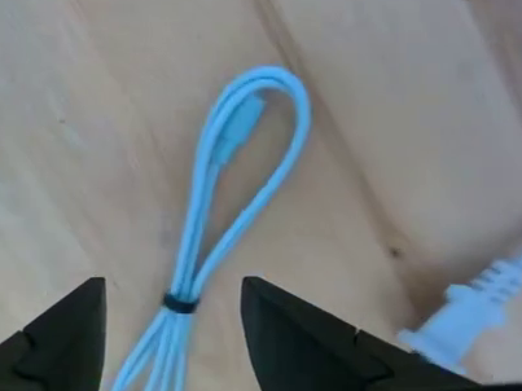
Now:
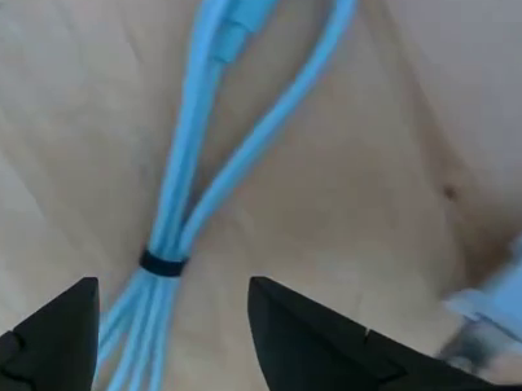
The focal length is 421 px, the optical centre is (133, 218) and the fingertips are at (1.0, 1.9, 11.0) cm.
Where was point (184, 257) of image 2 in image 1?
[196, 299]
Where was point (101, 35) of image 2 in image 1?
[135, 144]
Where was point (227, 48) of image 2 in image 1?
[222, 155]
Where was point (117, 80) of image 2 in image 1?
[146, 175]
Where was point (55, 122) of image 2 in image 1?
[102, 201]
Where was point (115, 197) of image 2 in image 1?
[145, 254]
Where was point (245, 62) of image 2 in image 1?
[235, 165]
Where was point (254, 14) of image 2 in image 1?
[241, 132]
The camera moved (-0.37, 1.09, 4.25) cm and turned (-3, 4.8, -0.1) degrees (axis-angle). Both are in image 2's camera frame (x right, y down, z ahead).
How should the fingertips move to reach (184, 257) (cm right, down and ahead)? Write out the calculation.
In image 1: (196, 299)
Lens distortion: small
Corrected for the turn = (196, 299) rotated by (3, -4.8, 0.1) degrees = (160, 276)
Parallax in x = 160 - 184 = -24 px
Pixels from centre = 160 - 133 = 27 px
Depth = (focal length * move right - pixels from centre * move ahead) / parallax = (421 * (-0.37) - 27 * 4.25) / (-24) = (-155.77 - 114.75) / (-24) = -270.52 / (-24) = 11.3 cm
Right of the camera = (x - centre x) * depth / focal length = (184 - 133) * 11.3 / 421 = 1.4 cm
Down from the camera = (y - centre y) * depth / focal length = (257 - 218) * 11.3 / 421 = 1.0 cm
Offset = (right, down, depth) - fingertips = (1.4, 1.0, 11.3) - (1.0, 1.9, 11.0) = (0.4, -0.9, 0.3) cm
Between the fingers? maybe
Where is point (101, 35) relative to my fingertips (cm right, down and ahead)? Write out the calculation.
In image 1: (135, 144)
Lens distortion: small
Corrected for the turn = (135, 144) rotated by (3, -4.8, 0.1) degrees = (100, 121)
Parallax in y = 121 - 35 = 86 px
Pixels from centre = 121 - 218 = -97 px
Depth = (focal length * move down - pixels from centre * move ahead) / parallax = (421 * 1.09 - (-97) * 4.25) / 86 = (458.89 - (-412.25)) / 86 = 871.14 / 86 = 10.1 cm
Right of the camera = (x - centre x) * depth / focal length = (101 - 133) * 10.1 / 421 = -0.8 cm
Down from the camera = (y - centre y) * depth / focal length = (35 - 218) * 10.1 / 421 = -4.4 cm
Offset = (right, down, depth) - fingertips = (-0.8, -4.4, 10.1) - (1.0, 1.9, 11.0) = (-1.8, -6.3, -0.9) cm
Between the fingers? no
